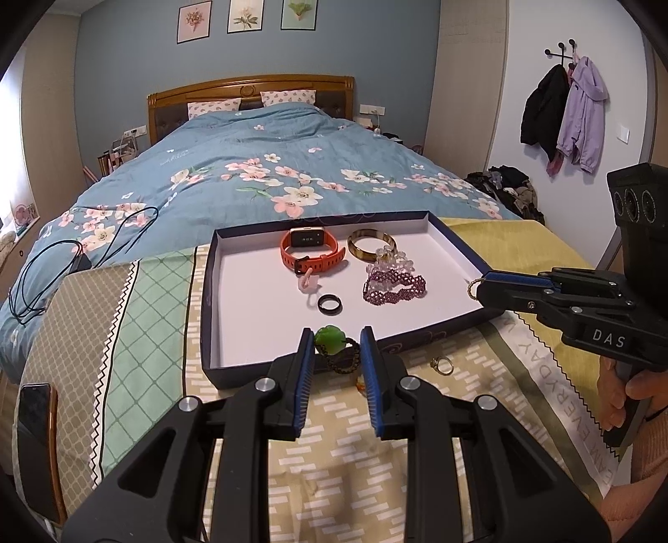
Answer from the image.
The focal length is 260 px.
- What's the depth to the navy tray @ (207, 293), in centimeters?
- 20.6 centimeters
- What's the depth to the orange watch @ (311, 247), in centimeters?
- 31.4 centimeters
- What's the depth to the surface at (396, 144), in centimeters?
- 126.0 centimeters
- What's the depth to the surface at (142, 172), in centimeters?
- 80.6 centimeters
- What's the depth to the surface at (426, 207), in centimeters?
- 63.4 centimeters
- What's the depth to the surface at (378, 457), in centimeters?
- 13.6 centimeters
